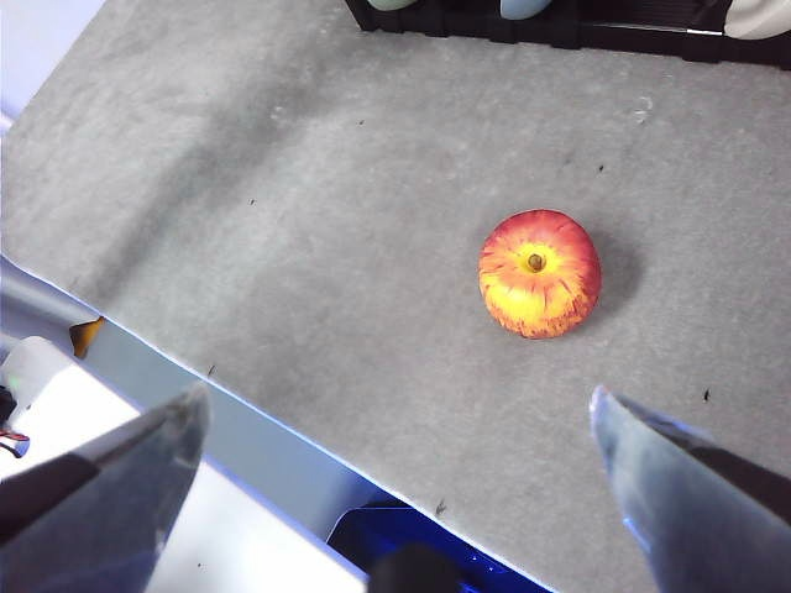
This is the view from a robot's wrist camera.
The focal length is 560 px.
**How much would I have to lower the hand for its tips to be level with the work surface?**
I'd estimate 8.5 in.

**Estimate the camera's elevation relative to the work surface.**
The camera is at 13.3 in.

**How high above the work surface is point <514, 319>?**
Its height is 1.9 in.

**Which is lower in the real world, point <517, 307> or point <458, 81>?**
Point <458, 81> is lower.

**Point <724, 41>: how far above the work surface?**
Its height is 0.7 in.

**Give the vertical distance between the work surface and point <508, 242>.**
Its height is 2.5 in.

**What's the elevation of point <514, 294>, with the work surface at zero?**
Its height is 2.4 in.

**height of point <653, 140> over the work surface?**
It's 0.0 in up.

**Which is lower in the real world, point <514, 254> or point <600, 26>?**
Point <600, 26> is lower.

